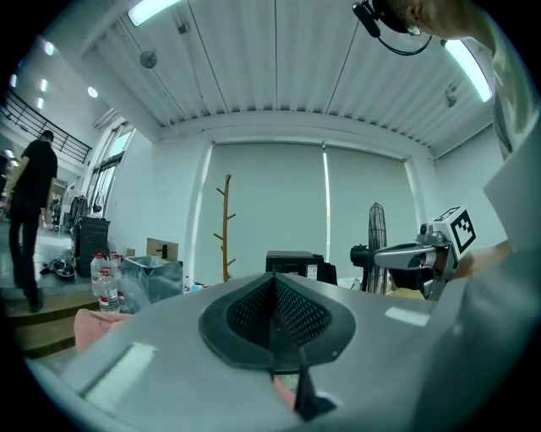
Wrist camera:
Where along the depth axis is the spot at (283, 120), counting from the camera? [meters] 1.52 metres
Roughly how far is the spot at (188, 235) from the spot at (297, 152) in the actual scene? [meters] 1.83 metres
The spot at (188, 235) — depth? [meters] 1.39 metres
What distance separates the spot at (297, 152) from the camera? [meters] 1.71 metres
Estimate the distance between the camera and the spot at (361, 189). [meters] 1.60 metres
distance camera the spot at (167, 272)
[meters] 1.01 metres
